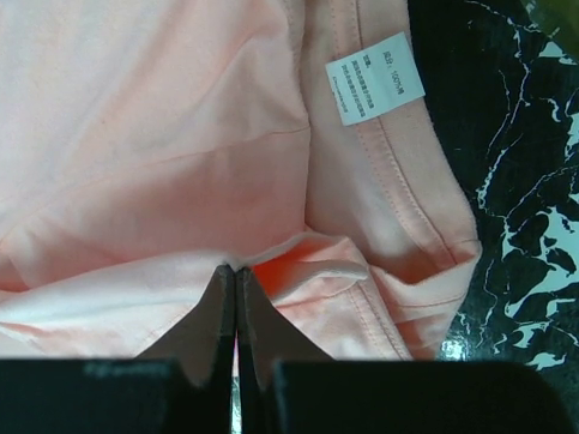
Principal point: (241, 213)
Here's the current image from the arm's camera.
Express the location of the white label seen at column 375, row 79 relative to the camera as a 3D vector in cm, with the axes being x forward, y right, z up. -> 17.6, 5.1, 5.0
